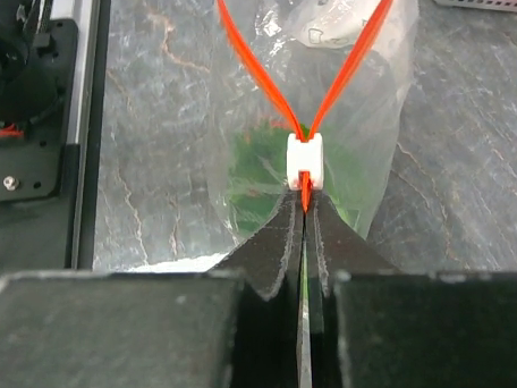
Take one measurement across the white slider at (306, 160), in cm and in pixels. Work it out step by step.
Real size: about 1.1 cm
Endpoints: (285, 162), (323, 160)
Size in pixels = sqrt((323 - 285)^2 + (162 - 160)^2) = 38 px
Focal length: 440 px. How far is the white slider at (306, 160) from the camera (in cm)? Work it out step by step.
Depth = focal length * real size / size in pixels = 440 * 1.1 / 38 = 12.7 cm
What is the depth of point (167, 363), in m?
0.030
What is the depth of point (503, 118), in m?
0.441
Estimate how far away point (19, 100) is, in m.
0.366
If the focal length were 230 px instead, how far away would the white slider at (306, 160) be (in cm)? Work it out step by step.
Depth = focal length * real size / size in pixels = 230 * 1.1 / 38 = 6.7 cm
